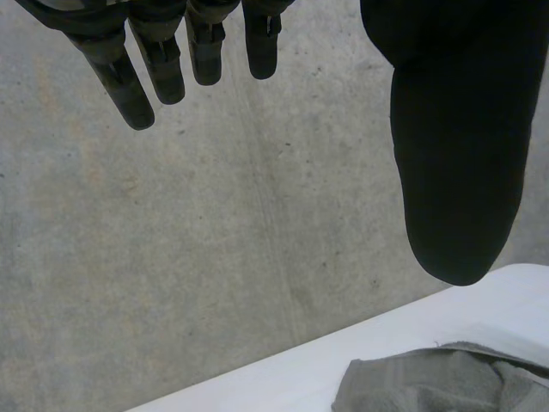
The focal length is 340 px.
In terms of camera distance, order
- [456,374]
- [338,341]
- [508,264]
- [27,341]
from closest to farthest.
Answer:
[456,374], [27,341], [338,341], [508,264]

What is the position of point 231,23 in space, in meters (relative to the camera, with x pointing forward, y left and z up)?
(0.687, 0.088, 0.372)

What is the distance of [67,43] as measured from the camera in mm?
601

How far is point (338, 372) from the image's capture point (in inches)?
24.30

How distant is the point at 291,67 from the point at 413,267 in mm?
545

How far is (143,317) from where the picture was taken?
63.7cm

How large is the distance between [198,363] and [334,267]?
1.137ft

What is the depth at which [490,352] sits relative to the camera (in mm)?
493

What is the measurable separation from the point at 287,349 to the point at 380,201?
39.1 cm

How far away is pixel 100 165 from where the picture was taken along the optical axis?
618mm

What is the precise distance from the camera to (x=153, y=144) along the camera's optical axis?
25.35 inches

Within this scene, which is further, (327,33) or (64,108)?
(327,33)

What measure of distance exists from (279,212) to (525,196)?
0.71 metres

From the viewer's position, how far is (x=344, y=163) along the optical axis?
2.490 feet

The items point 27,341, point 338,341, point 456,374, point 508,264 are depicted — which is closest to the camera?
point 456,374

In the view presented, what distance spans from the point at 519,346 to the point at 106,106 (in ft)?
2.84

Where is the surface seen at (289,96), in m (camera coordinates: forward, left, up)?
(0.722, -0.031, 0.233)

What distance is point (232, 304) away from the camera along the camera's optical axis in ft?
2.25

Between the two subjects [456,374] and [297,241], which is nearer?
[456,374]

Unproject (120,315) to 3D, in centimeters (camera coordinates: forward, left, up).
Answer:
(62.6, 28.8, -20.4)

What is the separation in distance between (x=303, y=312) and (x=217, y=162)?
0.37m

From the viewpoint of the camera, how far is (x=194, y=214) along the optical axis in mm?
665

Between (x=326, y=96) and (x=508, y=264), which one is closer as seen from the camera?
(x=326, y=96)
